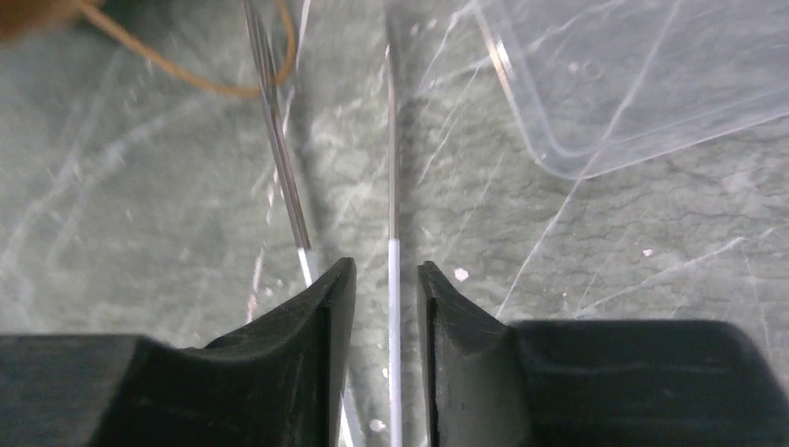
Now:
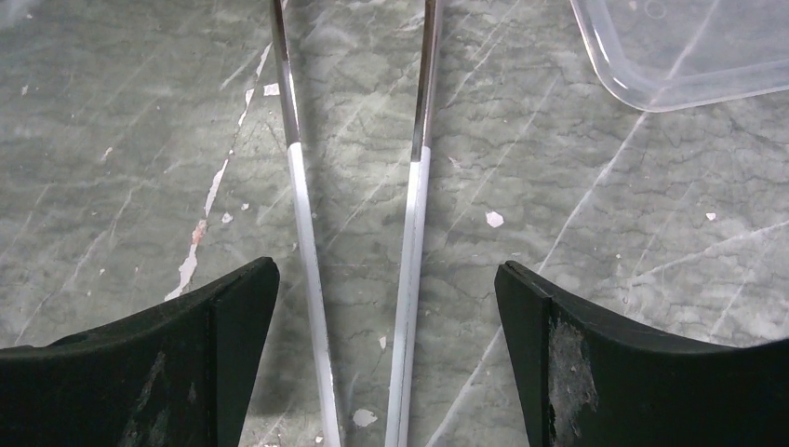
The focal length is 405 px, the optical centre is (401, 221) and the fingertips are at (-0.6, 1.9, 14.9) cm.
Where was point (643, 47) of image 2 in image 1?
[584, 106]
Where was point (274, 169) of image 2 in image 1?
[296, 254]
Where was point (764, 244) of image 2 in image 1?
[697, 272]
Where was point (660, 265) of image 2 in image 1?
[601, 299]
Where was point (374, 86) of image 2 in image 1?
[360, 177]
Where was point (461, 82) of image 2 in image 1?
[427, 164]
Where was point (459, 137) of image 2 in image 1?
[428, 210]
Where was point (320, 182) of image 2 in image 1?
[328, 259]
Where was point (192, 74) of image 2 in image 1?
[230, 187]
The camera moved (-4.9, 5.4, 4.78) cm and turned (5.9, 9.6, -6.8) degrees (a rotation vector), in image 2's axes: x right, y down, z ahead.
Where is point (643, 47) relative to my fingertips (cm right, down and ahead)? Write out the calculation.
Same point in image 1: (584, 106)
Lens distortion: small
With the camera's turn undone = (584, 106) rotated by (-5.9, -9.6, 6.8) degrees = (513, 172)
Shift in x = 513 − 643 = -130 px
Pixels from centre = 513 − 401 = 112 px
Depth = (focal length × move right − pixels from centre × move ahead) / shift = (405 × (-4.9) − 112 × 4.78) / (-130) = (-1984.5 − 535.36) / (-130) = -2519.86 / (-130) = 19.4 cm
Right of the camera = (x − centre x) × depth / focal length = (643 − 401) × 19.4 / 405 = 11.6 cm
Down from the camera = (y − centre y) × depth / focal length = (47 − 221) × 19.4 / 405 = -8.3 cm
Offset = (right, down, depth) − fingertips = (11.6, -8.3, 19.4) − (-0.6, 1.9, 14.9) = (12.2, -10.2, 4.5) cm
Between the fingers? no
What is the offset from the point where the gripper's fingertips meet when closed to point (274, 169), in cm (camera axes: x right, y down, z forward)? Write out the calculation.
Same point in image 1: (296, 254)
Lens distortion: small
With the camera's turn undone = (296, 254) rotated by (-5.9, -9.6, 6.8) degrees = (212, 282)
Shift in y = 282 − 169 = 113 px
Pixels from centre = 282 − 221 = 61 px
Depth = (focal length × move down − pixels from centre × move ahead) / shift = (405 × 5.4 − 61 × 4.78) / 113 = (2187 − 291.58) / 113 = 1895.42 / 113 = 16.8 cm
Right of the camera = (x − centre x) × depth / focal length = (274 − 401) × 16.8 / 405 = -5.3 cm
Down from the camera = (y − centre y) × depth / focal length = (169 − 221) × 16.8 / 405 = -2.2 cm
Offset = (right, down, depth) − fingertips = (-5.3, -2.2, 16.8) − (-0.6, 1.9, 14.9) = (-4.7, -4.1, 1.9) cm
Between the fingers? no
